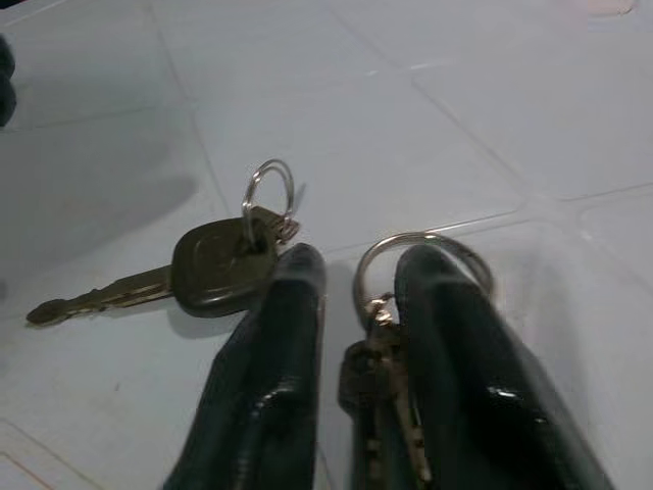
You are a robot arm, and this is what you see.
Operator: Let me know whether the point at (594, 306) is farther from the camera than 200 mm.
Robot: no
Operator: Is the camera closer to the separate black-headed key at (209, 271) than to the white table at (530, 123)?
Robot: yes
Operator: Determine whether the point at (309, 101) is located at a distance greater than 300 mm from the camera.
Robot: no
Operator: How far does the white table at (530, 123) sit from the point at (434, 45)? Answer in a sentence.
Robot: The distance is about 81 mm.
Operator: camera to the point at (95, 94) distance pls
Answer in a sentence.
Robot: It's about 203 mm away.
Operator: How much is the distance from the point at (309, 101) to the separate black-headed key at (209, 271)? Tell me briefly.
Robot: About 110 mm, straight-line.
